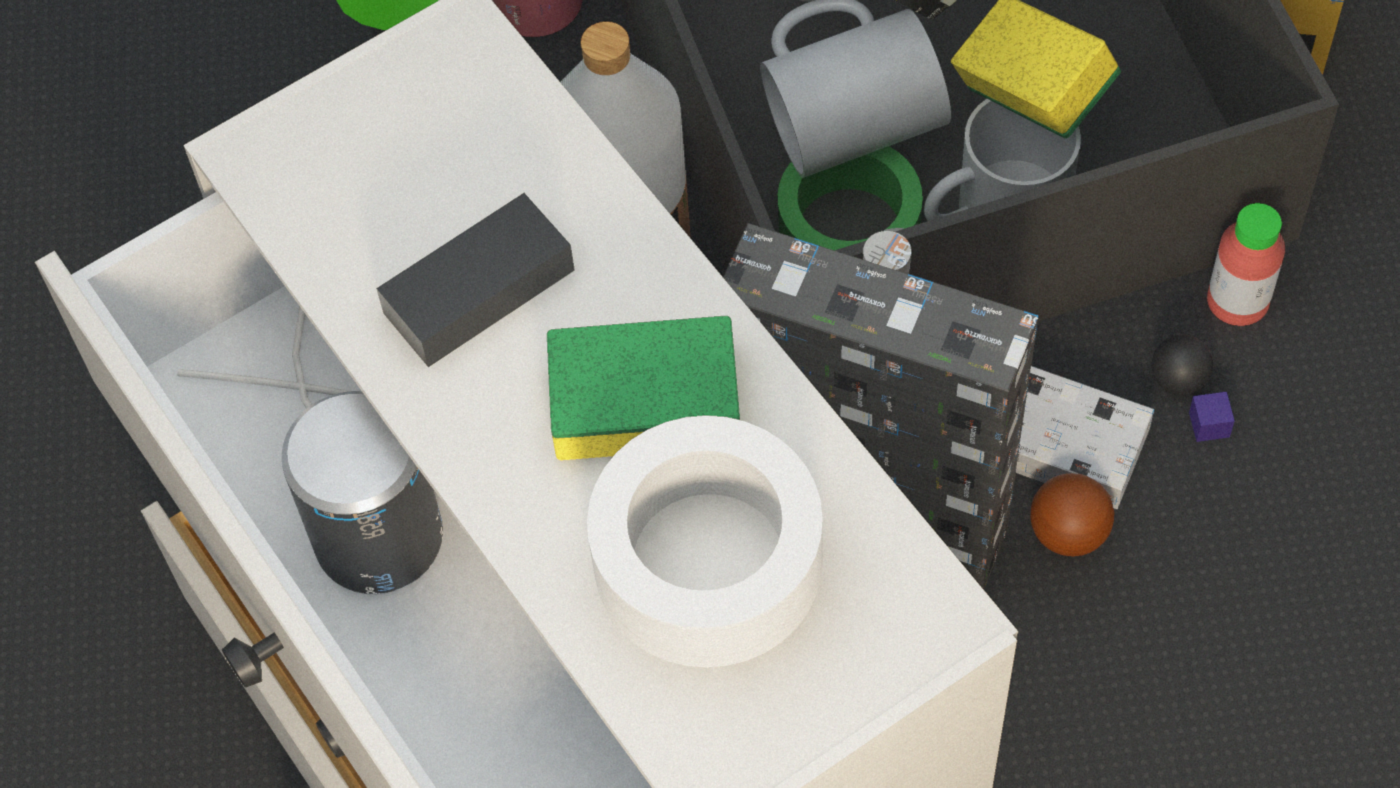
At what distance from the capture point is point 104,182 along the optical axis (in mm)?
1986

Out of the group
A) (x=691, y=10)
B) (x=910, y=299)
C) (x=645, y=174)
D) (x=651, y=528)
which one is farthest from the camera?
(x=691, y=10)

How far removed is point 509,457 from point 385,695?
7.08 inches

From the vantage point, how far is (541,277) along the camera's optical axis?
4.551 feet

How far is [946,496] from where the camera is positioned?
1.682 metres

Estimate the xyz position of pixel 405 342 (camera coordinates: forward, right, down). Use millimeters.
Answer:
(1387, -156, -27)

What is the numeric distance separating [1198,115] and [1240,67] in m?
0.075

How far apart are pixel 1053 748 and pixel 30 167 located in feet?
2.909

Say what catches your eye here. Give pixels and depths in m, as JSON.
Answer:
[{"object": "can", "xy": [360, 496], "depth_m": 1.382}, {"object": "cube", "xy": [1211, 416], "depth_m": 1.826}]

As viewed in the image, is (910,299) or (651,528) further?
(910,299)

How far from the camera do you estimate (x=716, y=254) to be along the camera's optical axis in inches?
76.15

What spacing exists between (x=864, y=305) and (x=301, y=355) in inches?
13.23

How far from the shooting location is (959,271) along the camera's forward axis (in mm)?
1795

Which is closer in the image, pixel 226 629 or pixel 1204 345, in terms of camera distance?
pixel 226 629

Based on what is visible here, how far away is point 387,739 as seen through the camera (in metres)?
1.289

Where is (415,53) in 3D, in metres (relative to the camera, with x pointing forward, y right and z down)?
(1.479, -0.160, -0.192)

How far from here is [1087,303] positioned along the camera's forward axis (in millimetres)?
1897

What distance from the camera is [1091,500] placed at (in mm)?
1764
